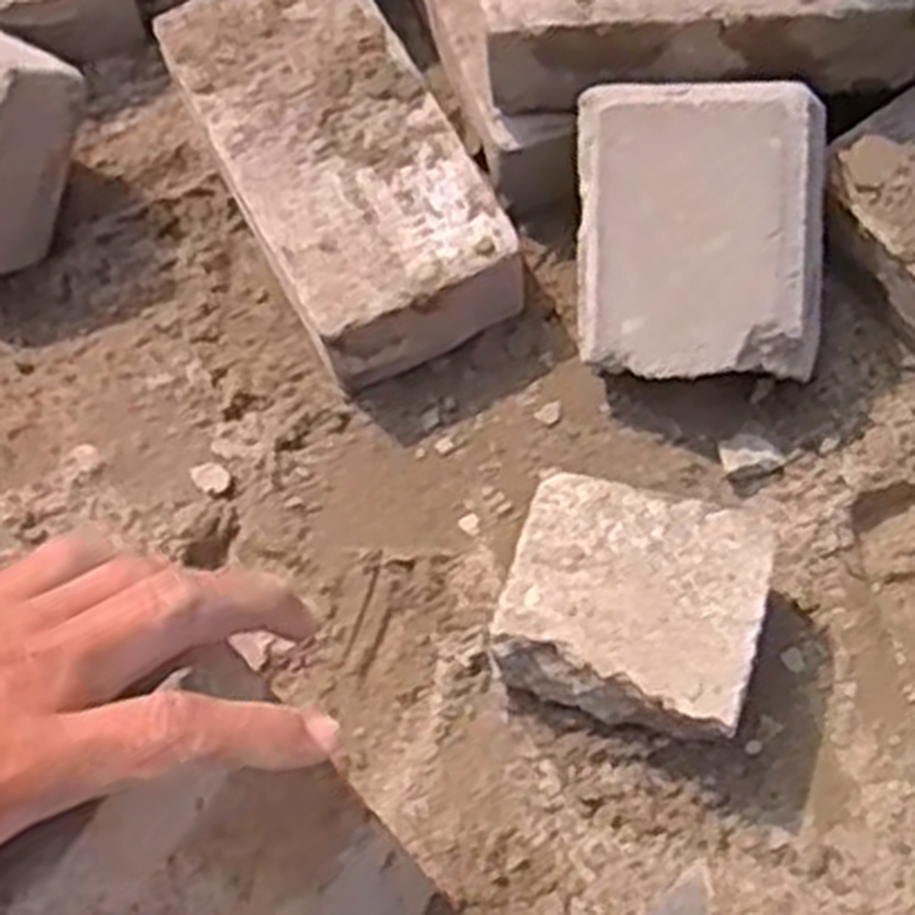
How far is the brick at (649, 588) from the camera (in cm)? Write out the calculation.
Opposite edges: (504, 579), (761, 636)
Real size ~ 11.5 cm
Apparent size = sqrt((761 - 504)**2 + (636 - 579)**2) = 263 px
Focal length ~ 1290 px
Distance = focal length * real size / apparent size = 1290 * 11.5 / 263 = 56.4 cm
